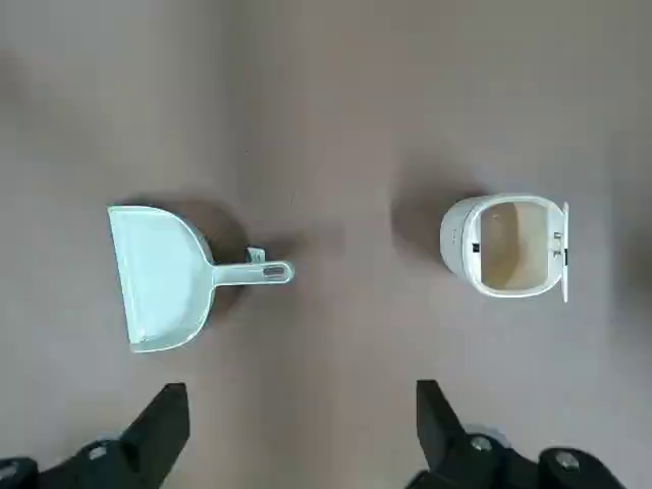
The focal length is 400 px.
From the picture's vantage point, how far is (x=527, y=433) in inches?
25.92

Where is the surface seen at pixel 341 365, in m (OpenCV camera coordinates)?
(0.024, 0.195, 0.647)

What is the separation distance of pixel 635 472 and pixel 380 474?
42.9cm

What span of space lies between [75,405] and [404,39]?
79.1cm

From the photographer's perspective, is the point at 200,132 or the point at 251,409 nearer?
the point at 200,132

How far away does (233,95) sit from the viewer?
23.50 inches

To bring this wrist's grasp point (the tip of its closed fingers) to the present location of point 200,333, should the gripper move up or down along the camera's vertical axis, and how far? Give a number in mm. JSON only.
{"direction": "down", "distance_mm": 88}

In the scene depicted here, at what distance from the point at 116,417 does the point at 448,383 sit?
55.8cm

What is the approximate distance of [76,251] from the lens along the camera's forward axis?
62.5 cm

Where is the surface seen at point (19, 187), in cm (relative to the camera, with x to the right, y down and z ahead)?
(-48.2, -9.1, 61.3)

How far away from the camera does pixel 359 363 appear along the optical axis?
0.646 metres

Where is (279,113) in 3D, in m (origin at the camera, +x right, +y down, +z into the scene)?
(-0.073, -0.202, 0.600)

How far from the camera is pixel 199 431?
0.661 meters

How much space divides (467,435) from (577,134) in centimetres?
64.6

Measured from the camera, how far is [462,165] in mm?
606

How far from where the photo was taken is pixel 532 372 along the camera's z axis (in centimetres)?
64.6

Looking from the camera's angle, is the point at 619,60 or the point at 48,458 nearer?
the point at 619,60

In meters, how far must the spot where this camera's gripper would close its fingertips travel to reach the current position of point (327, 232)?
0.471

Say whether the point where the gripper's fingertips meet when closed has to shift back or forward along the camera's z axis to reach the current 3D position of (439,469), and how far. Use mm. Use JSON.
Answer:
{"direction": "back", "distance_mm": 64}

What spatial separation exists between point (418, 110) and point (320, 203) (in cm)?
20.5

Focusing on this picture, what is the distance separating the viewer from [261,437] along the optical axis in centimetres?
66.2

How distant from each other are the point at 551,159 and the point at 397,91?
0.852 ft

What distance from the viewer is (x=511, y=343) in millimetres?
640

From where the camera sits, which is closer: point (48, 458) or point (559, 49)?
point (559, 49)

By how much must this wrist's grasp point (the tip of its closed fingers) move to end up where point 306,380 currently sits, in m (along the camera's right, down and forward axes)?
(-0.026, 0.167, 0.494)
